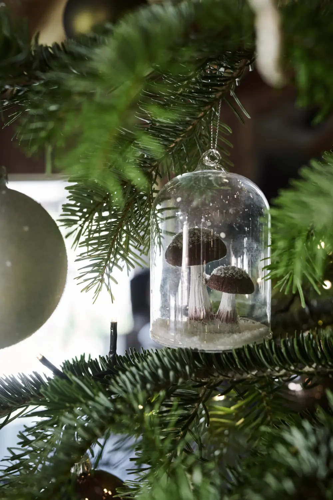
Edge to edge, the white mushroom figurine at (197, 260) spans 3.2 cm.
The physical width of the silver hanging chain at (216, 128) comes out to 0.4 cm.
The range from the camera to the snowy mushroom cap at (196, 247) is 30.9 cm.
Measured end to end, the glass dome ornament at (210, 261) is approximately 12.4 cm.
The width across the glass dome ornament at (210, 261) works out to 7.1 cm.
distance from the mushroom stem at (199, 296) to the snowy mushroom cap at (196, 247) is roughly 2.9 cm
